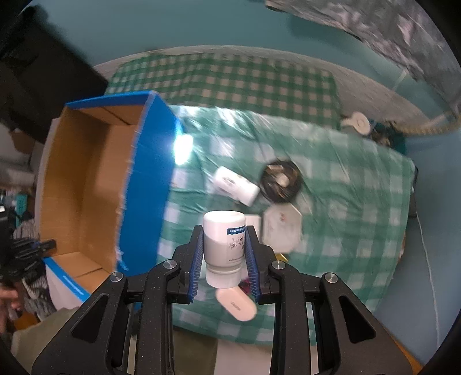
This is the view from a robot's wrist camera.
Suppose a camera move to centre the box at 86,185 is too small. Which side of centre will the box at 86,185 still be on, left or right?
Left

If this image were projected onto a see-through screen, is the box at 86,185 on the right or left for viewers on the projector's side?
Left

